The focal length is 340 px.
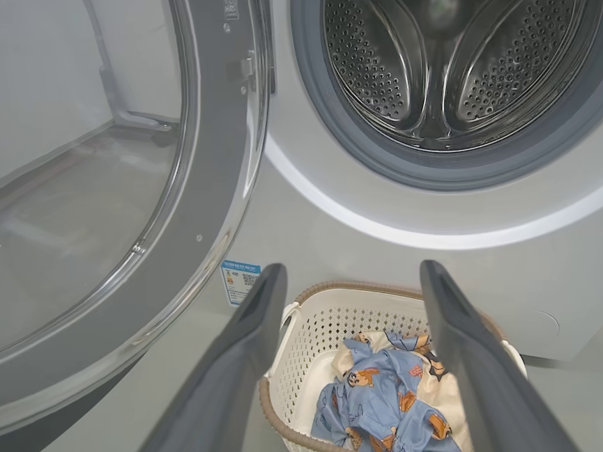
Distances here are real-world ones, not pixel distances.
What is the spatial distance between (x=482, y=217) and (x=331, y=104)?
22.8 cm

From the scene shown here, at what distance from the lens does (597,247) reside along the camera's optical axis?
0.366 meters

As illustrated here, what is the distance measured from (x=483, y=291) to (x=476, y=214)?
11.7 cm

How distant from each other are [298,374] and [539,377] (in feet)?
1.245

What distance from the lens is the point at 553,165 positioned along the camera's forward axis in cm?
34.5

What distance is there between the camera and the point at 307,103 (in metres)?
0.382

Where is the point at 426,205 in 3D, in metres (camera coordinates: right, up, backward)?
(0.155, 0.026, -0.418)

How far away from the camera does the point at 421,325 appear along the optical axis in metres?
0.499

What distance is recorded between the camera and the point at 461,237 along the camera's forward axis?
1.398ft

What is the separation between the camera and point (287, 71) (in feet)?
1.198

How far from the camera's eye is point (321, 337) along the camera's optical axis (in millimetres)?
531

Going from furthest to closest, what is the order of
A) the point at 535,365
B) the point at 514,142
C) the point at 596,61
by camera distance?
1. the point at 535,365
2. the point at 514,142
3. the point at 596,61

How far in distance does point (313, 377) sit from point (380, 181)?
30.4 centimetres

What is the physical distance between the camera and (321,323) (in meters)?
0.522

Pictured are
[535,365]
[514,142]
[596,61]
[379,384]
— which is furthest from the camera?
[535,365]

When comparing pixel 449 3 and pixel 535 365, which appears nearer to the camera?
pixel 449 3

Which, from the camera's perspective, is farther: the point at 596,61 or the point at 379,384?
the point at 379,384

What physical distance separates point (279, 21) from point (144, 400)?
518 mm

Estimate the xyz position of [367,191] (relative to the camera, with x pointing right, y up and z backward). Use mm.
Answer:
(82, 43, -429)

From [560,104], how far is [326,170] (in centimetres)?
26.5

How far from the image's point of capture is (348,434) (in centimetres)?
42.0

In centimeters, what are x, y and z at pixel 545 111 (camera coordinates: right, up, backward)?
(26.3, 12.3, -33.8)
